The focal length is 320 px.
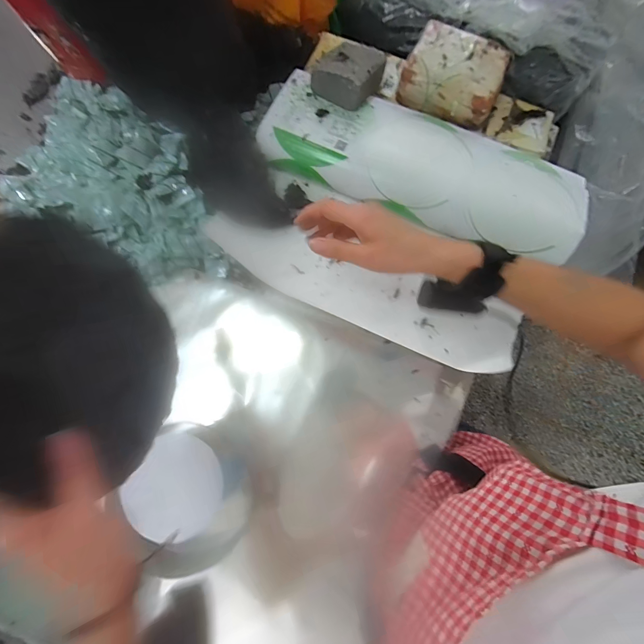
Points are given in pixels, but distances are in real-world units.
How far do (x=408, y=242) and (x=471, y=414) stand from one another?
3.285 feet

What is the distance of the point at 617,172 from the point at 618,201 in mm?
78

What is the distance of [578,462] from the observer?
1054 millimetres

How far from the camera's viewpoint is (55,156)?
0.51 meters

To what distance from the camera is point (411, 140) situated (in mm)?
492

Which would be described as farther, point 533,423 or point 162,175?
point 533,423

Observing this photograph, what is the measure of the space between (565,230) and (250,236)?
1.460 ft

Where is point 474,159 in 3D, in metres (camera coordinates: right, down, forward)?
(0.227, -0.242, 0.475)

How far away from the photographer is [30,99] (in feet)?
1.81

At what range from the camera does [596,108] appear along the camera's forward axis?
2.224 ft

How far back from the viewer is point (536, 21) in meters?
0.46

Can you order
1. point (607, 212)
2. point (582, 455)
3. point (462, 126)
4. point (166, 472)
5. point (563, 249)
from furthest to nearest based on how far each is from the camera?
1. point (582, 455)
2. point (607, 212)
3. point (462, 126)
4. point (563, 249)
5. point (166, 472)

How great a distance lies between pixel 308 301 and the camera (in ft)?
1.57

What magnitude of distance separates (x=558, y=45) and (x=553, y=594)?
706 mm

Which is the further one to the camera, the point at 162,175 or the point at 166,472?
the point at 162,175

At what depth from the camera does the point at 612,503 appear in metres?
0.18

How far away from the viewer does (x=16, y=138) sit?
544 mm

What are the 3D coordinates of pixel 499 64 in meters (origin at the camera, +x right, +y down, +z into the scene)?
(0.270, -0.390, 0.484)

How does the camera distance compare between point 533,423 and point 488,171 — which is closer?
point 488,171

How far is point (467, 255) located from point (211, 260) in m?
0.37

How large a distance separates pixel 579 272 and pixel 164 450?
1.553 ft

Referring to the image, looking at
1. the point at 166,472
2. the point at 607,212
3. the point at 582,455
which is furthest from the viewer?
the point at 582,455

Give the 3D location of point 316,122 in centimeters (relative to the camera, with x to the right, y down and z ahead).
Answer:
(-0.9, -30.5, 48.9)
